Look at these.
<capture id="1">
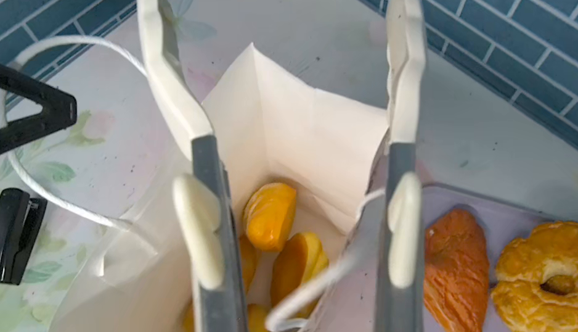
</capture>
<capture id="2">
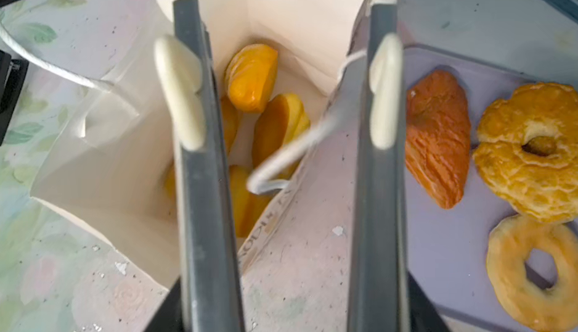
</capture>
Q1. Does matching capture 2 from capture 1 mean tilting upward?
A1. no

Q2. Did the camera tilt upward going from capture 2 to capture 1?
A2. yes

